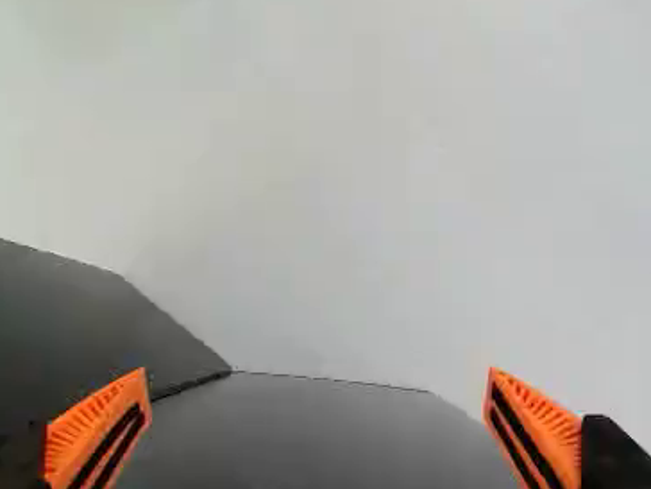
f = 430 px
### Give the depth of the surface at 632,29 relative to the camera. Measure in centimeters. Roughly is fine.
Its depth is about 112 cm.

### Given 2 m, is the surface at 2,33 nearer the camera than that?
yep

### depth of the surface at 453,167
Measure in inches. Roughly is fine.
That's 42 in.

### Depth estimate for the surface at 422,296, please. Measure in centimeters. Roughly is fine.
100 cm or so.

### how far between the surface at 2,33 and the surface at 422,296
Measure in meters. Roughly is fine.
1.36 m

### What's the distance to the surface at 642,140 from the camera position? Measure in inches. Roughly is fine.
Estimated at 42 in.

